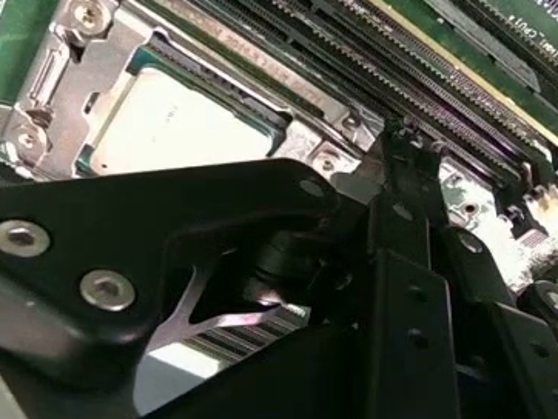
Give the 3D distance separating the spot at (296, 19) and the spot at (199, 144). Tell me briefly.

Measured in 3D, the distance from the spot at (296, 19) to the spot at (199, 144) is 43 mm.

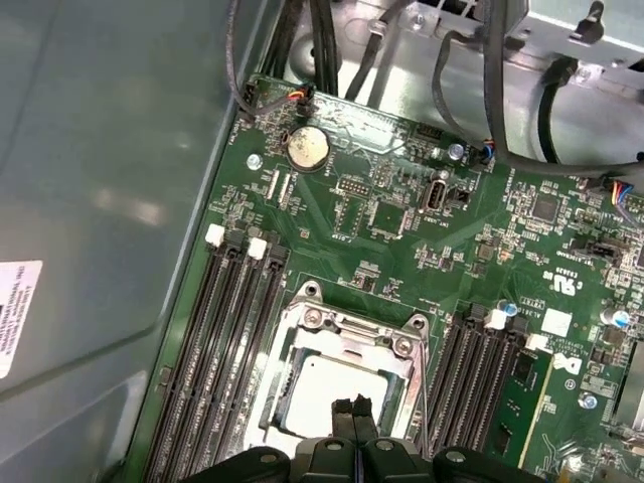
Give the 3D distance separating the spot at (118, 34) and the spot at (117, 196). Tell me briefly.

Measured in 3D, the distance from the spot at (118, 34) to the spot at (117, 196) is 46 mm.

